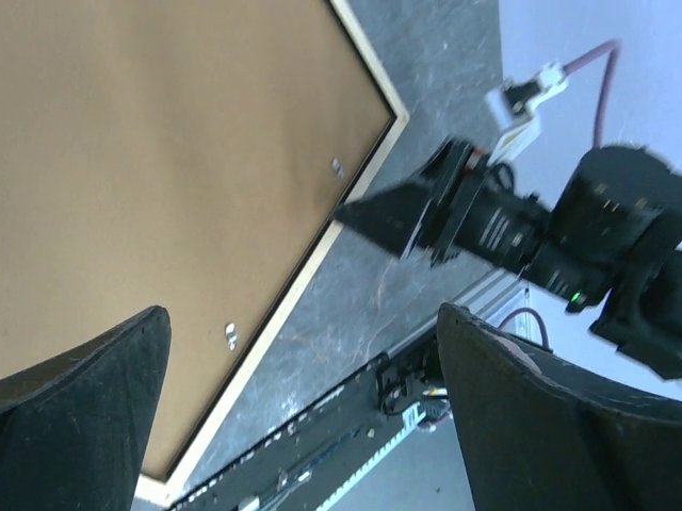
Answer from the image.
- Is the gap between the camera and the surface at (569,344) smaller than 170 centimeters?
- yes
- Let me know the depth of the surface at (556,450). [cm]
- 8.1 centimeters or so.
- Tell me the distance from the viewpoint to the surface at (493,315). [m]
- Somewhere near 0.746 meters.
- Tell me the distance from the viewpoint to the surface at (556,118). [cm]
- Around 69.0 centimeters.
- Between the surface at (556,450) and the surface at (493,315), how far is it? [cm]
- Around 69.8 centimeters.
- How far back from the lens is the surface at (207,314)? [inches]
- I'd estimate 14.3 inches.
